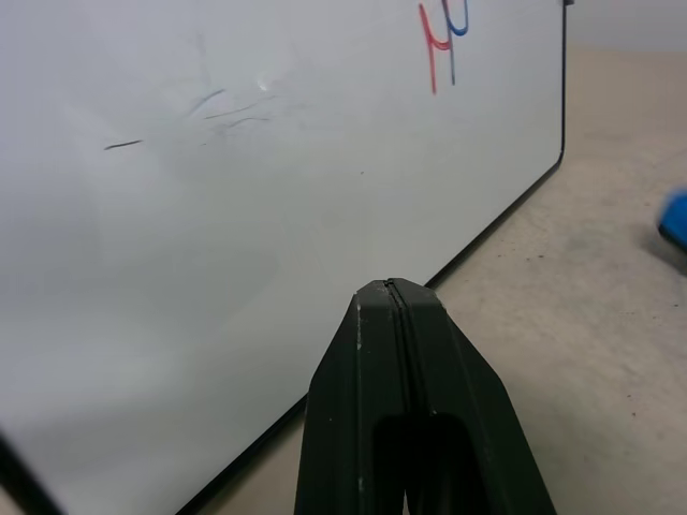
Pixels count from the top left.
what's the real distance the point at (615, 237) to the point at (405, 398)
I need it in centimetres. 18.5cm
Measure the straight-line distance from the point at (389, 295) to the point at (421, 347). I need it in centimetres. 1.9cm
What depth would a depth sensor at the camera report for the point at (405, 398) in centimetres? 6.0cm
Find the depth of the point at (646, 455). I need it in centimetres. 12.0cm
The point at (615, 237): more than 14cm from the lens or not? Write 1 for yes and 0 for no. 1
What is the distance between the camera and the point at (486, 310) in centimetres? 16.8cm
The point at (389, 295) is how far from the camera in centimetres? 8.4cm
How far does the camera sit from the point at (421, 347) in centimetres? 6.7cm
